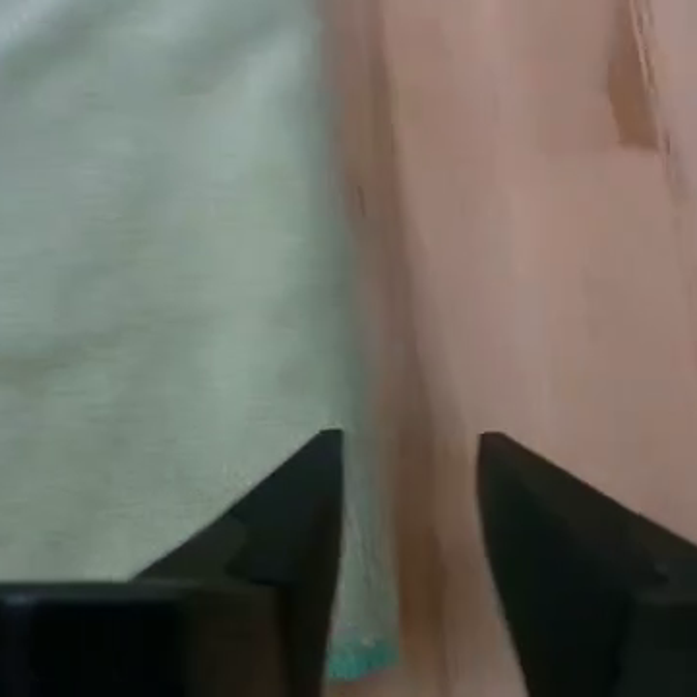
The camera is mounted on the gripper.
Project the fingertip-to-teal-stitched hem at (357, 659) vector onto the approach axis: how long is it?
Answer: about 1.2 centimeters
Left or right: where is the teal-stitched hem at (357, 659) relative to the jaws?
Answer: left
which way in the cam pic up or down so the jaws face the teal-stitched hem at (357, 659)
Answer: down
